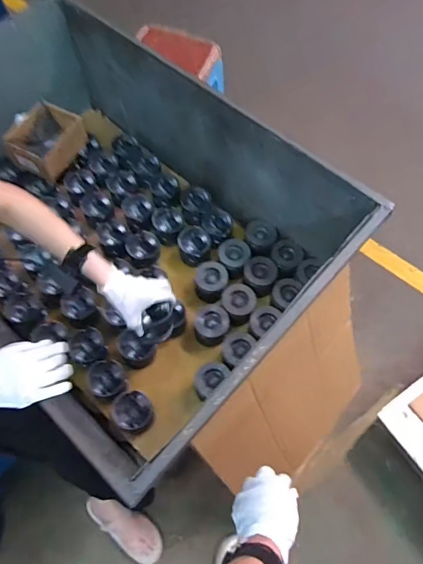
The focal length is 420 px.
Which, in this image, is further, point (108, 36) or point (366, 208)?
point (108, 36)

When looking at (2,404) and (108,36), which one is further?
(108,36)

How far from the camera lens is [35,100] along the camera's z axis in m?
1.357

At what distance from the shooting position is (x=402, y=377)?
4.399 ft

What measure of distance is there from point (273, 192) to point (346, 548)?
995mm

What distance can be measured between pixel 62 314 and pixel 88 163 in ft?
1.652

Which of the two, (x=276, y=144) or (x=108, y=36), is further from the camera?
(x=108, y=36)

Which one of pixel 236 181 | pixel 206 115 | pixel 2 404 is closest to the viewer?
pixel 2 404

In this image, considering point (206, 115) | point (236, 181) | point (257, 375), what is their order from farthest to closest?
point (236, 181), point (206, 115), point (257, 375)

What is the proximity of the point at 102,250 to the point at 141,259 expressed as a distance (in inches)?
5.07

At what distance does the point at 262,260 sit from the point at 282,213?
5.43 inches

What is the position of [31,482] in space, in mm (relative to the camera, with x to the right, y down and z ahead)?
(-485, 539, 1126)

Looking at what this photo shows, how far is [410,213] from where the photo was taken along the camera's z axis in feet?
5.981

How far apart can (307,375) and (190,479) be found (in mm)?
446

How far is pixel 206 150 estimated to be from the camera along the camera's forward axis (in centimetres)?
119.2

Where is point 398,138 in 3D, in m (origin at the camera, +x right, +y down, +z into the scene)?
(0.813, -0.624, 1.822)

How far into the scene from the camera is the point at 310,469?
1188mm

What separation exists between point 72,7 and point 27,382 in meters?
1.032

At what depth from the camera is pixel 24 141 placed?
4.037 feet

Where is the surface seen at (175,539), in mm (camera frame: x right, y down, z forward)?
(-101, 721, 1172)

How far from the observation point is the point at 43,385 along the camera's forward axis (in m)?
0.665

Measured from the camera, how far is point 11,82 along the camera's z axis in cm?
130.7

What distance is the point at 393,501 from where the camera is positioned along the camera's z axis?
1.214 meters
